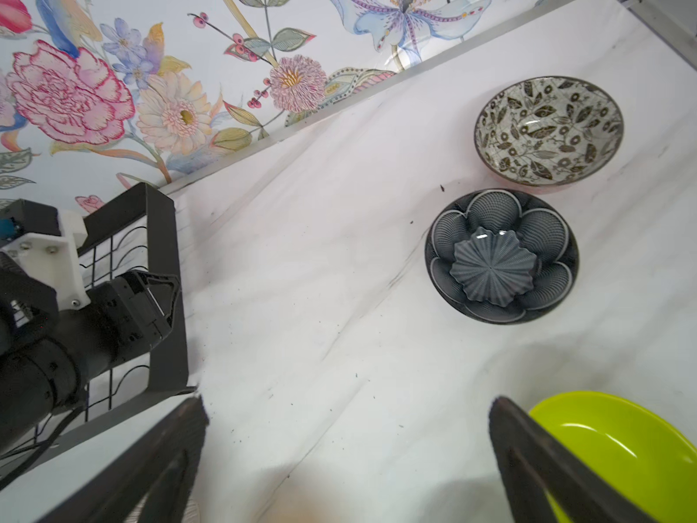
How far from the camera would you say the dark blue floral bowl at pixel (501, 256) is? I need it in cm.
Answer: around 28.9 cm
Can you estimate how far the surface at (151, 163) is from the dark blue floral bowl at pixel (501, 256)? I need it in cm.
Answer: around 56.1 cm
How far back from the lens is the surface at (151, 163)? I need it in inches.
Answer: around 19.8 in
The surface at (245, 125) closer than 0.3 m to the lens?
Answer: no
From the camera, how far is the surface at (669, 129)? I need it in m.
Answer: around 0.291 m
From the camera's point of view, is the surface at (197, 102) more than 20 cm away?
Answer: yes
